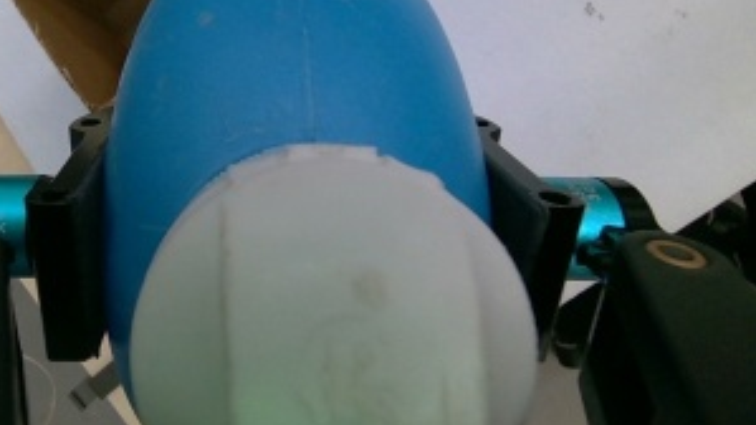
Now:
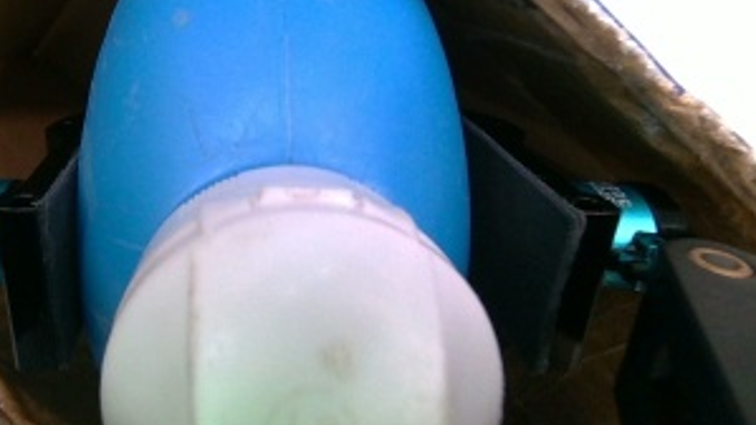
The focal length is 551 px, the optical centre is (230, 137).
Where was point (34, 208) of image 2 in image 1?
on the gripper
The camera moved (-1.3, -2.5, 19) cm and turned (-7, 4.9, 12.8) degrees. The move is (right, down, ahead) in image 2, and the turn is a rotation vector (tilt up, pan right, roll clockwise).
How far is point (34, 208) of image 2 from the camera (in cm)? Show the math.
Match in image 1: it moves with the camera, so can't triangulate
Depth by eye ≈ 7.6 cm
